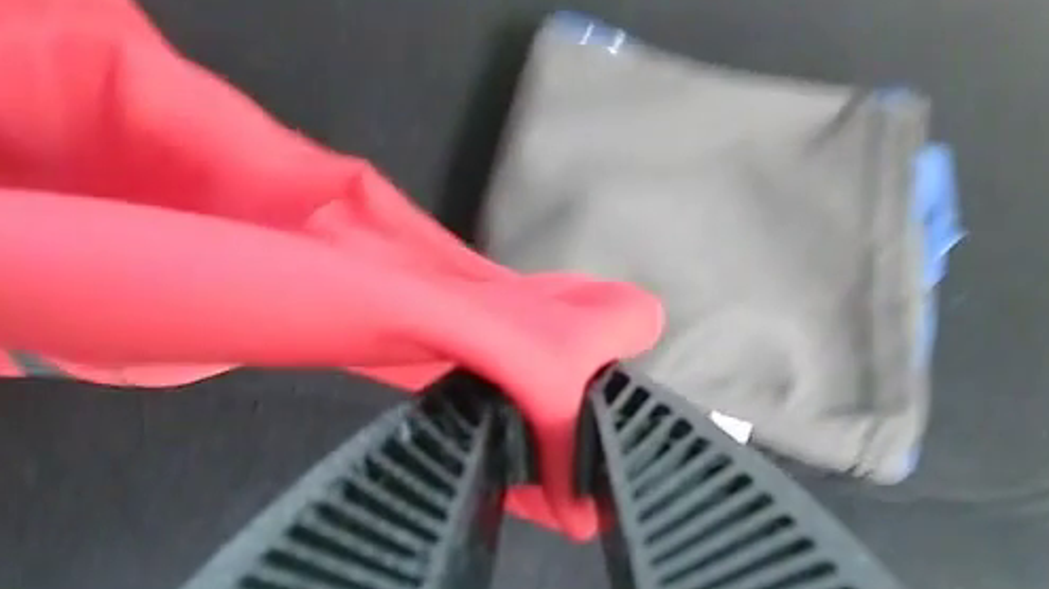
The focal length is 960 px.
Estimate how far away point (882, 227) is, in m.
0.392
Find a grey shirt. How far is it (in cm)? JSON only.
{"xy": [708, 257], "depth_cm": 37.0}
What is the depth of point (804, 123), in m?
0.410
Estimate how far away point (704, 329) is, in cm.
35.6
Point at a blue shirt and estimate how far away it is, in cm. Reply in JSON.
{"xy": [937, 202], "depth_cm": 42.6}
